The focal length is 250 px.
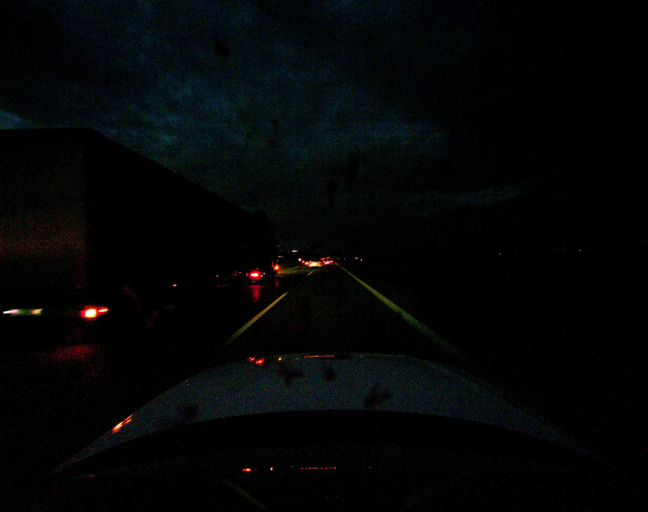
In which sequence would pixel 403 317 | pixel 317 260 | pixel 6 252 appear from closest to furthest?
pixel 6 252 < pixel 403 317 < pixel 317 260

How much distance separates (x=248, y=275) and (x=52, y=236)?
396 inches

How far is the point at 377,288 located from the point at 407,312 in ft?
17.3

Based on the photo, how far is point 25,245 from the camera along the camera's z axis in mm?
3692

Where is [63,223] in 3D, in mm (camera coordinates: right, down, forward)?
(-4278, -528, 4221)

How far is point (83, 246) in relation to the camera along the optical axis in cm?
454

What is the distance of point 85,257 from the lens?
4597mm

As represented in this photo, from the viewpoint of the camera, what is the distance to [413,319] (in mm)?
6096

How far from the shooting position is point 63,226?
13.9 ft

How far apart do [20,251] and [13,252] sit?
0.09 meters

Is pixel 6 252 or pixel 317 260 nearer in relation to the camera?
pixel 6 252

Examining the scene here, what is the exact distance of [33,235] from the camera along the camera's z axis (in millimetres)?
3801

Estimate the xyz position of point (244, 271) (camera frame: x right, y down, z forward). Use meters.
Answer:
(-4.43, 0.85, 14.28)

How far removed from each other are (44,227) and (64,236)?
0.35 meters

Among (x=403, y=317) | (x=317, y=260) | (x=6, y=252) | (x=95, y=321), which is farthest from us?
(x=317, y=260)

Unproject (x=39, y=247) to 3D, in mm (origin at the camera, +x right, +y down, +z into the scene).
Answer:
(-4267, -122, 3861)

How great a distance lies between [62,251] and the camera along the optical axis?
13.7 feet

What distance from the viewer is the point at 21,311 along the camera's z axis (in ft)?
11.8

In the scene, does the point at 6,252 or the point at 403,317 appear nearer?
the point at 6,252

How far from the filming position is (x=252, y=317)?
255 inches

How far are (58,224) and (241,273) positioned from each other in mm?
9952

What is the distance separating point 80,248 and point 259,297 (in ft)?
19.2
